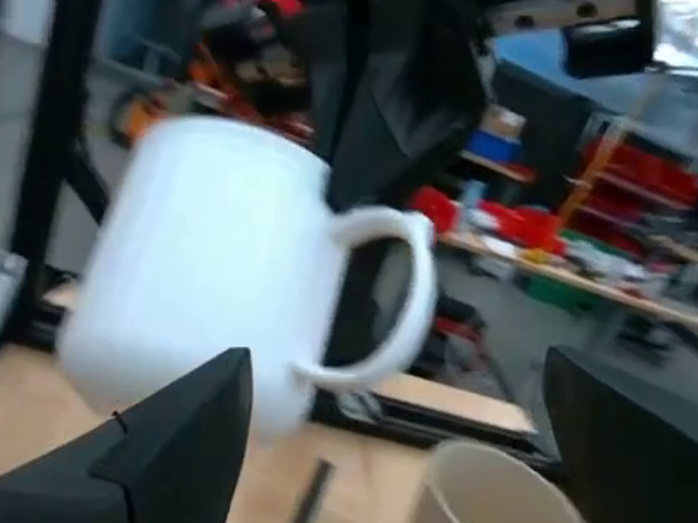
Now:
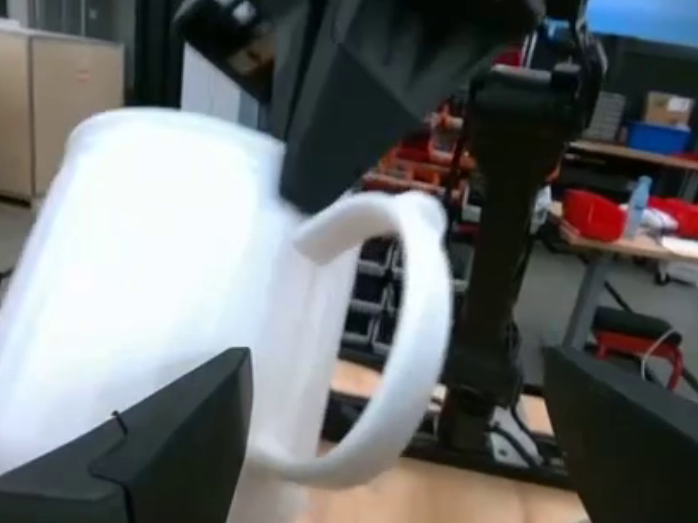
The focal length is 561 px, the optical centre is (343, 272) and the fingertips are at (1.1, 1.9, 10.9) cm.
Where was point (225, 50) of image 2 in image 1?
[232, 57]
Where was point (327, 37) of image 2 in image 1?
[367, 98]
